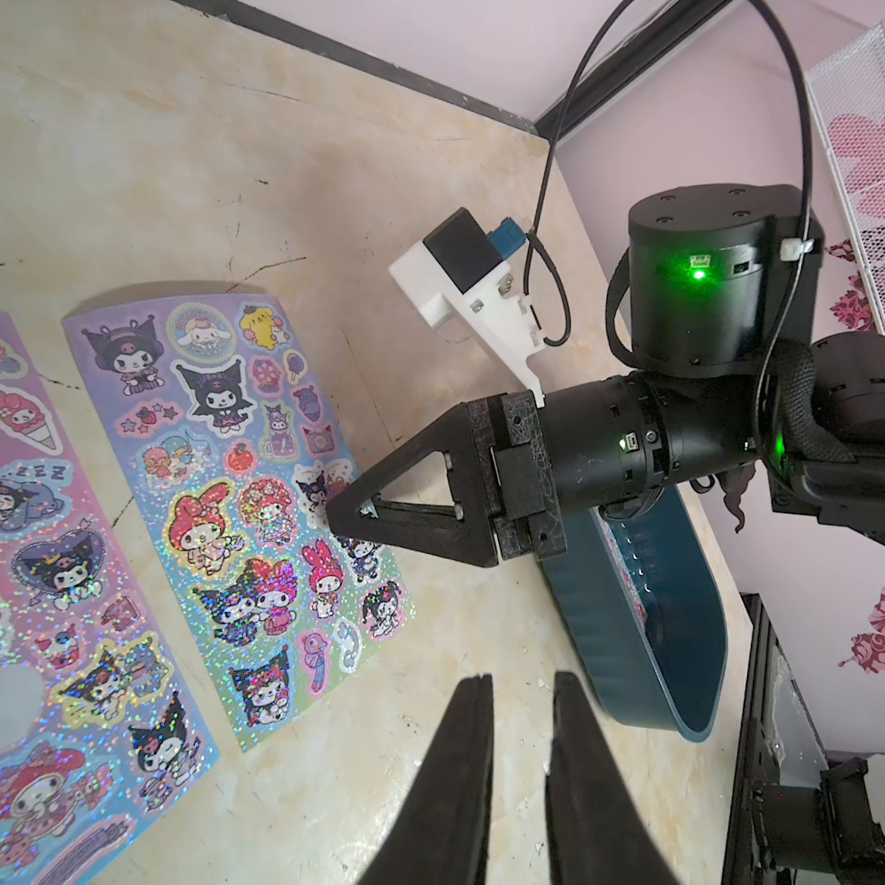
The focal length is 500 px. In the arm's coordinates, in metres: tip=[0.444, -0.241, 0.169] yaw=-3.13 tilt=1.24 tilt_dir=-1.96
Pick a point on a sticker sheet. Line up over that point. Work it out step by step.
Sticker sheet: pixel (3, 735)
Going straight down, the gripper lands at: (197, 739)
Offset right in the picture: about -0.053 m
Offset up in the picture: about -0.001 m
Picture right, in the arm's axes = (cos(yaw), sin(yaw)) = (cos(-3.13), sin(-3.13)) = (-1.000, -0.012)
Picture up, in the arm's axes = (-sin(yaw), cos(yaw)) = (0.012, -1.000)
Move = offset right * picture right + offset up * picture up = -0.053 * (-1.000, -0.012) + (-0.001) * (0.012, -1.000) = (0.053, 0.002) m
Goal = tip + move = (0.444, -0.241) + (0.053, 0.002) = (0.497, -0.239) m
Distance to move = sqrt(0.053^2 + 0.002^2) = 0.053 m
Lined up to begin with (within 0.02 m)? 0.053 >= 0.02, so no
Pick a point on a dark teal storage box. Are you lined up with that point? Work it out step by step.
Dark teal storage box: pixel (686, 661)
Going straight down, the gripper lands at: (197, 739)
Offset right in the picture: about 0.373 m
Offset up in the picture: about 0.066 m
Picture right, in the arm's axes = (cos(yaw), sin(yaw)) = (cos(-3.13), sin(-3.13)) = (-1.000, -0.012)
Picture up, in the arm's axes = (-sin(yaw), cos(yaw)) = (0.012, -1.000)
Move = offset right * picture right + offset up * picture up = 0.373 * (-1.000, -0.012) + 0.066 * (0.012, -1.000) = (-0.372, -0.070) m
Goal = tip + move = (0.444, -0.241) + (-0.372, -0.070) = (0.072, -0.311) m
Distance to move = sqrt((-0.372)^2 + (-0.070)^2) = 0.379 m
Lined up (within 0.02 m)? 0.379 >= 0.02, so no
